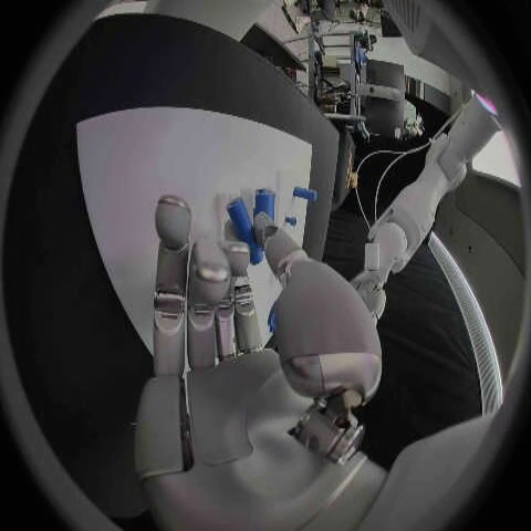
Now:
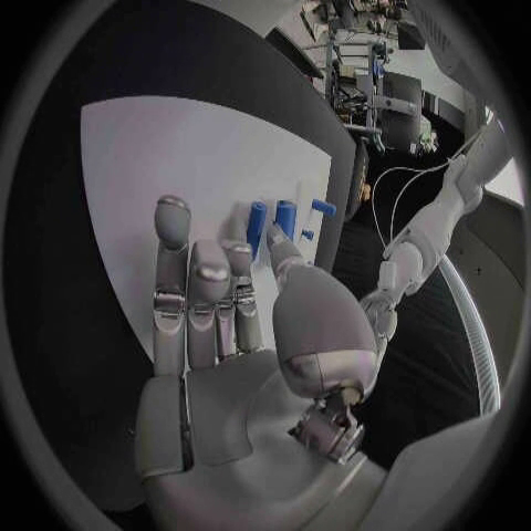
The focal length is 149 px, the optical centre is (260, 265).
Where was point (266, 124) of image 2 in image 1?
[244, 121]
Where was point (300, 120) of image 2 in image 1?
[278, 113]
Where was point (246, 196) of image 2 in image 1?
[228, 188]
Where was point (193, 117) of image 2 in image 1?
[177, 122]
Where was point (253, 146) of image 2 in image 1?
[233, 142]
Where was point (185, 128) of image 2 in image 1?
[171, 132]
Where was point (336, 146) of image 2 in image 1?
[318, 135]
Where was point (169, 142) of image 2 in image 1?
[158, 145]
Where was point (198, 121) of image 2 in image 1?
[182, 125]
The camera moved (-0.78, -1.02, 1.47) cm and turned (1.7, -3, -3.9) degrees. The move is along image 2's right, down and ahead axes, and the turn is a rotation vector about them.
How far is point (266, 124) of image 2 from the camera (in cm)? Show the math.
Same point in image 1: (244, 121)
Lens distortion: small
Corrected for the turn = (244, 121) rotated by (-1.7, 3, 3.9) degrees = (262, 129)
Parallax in y = 129 - 124 = 5 px, too small to triangulate
Estimated depth ≈ 13.3 cm
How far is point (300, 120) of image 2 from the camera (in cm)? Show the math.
Same point in image 1: (278, 113)
Lens distortion: too large to triangulate
Estimated depth ≈ 17.6 cm
